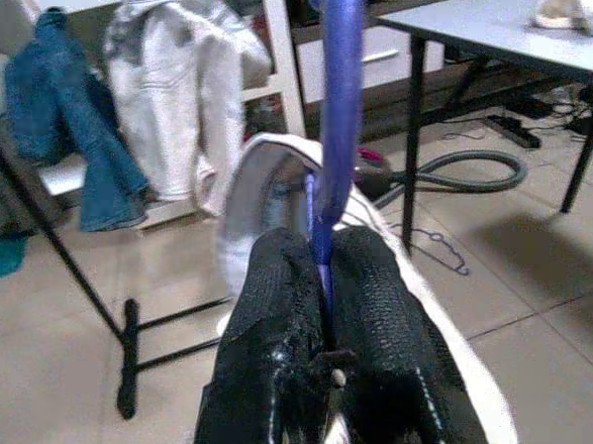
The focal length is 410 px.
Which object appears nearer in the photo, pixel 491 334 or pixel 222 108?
pixel 222 108

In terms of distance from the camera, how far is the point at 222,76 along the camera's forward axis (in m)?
0.666

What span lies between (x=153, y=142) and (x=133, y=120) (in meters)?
0.074

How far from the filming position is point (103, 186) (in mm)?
629

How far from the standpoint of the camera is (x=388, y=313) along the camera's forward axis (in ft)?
0.209

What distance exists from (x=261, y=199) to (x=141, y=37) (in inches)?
25.39

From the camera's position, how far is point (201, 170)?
2.433ft

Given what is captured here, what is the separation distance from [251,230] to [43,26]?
0.618 m

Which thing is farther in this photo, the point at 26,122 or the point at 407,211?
the point at 407,211

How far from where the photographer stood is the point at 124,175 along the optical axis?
65.2cm

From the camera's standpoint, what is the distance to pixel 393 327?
0.062 m

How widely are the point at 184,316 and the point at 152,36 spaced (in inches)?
28.95

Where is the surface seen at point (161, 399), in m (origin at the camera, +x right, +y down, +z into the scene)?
(-0.317, 0.414, 0.953)

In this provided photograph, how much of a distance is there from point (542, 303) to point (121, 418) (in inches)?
39.97

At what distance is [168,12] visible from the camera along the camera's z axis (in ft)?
2.118

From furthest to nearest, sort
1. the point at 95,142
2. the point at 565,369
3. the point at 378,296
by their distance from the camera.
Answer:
the point at 565,369, the point at 95,142, the point at 378,296

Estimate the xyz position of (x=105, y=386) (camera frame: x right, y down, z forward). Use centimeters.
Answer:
(-47.4, 40.9, 100.8)

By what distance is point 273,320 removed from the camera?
0.063 metres

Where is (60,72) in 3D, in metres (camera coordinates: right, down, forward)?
(-0.356, -0.226, 0.599)

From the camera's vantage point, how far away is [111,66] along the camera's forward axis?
76.3 centimetres

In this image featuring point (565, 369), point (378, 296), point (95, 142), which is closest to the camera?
point (378, 296)

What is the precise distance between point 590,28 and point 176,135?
624 mm
